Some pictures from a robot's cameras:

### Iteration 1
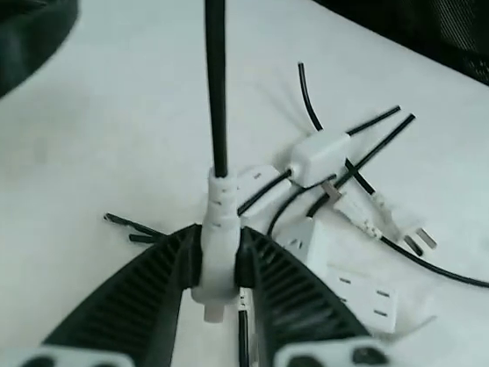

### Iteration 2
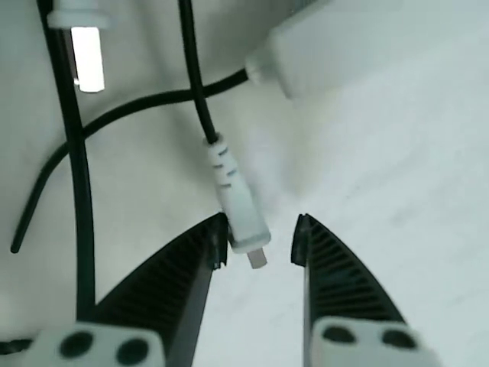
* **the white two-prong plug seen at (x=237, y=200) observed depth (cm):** 11.1
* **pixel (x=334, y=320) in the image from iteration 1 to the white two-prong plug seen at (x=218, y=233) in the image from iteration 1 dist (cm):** 4.4
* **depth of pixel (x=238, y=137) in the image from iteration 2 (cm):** 12.3
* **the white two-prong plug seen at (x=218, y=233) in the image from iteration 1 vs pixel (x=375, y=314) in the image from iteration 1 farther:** pixel (x=375, y=314) in the image from iteration 1
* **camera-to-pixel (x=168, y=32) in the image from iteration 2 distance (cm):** 10.8
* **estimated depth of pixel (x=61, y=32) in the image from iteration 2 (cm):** 10.8
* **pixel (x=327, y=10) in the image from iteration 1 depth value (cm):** 46.6
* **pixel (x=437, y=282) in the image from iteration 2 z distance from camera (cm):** 14.8
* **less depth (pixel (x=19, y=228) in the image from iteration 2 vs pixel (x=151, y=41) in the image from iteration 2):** pixel (x=151, y=41) in the image from iteration 2
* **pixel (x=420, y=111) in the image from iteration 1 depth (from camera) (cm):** 37.0
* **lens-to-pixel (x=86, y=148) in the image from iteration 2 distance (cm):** 11.7
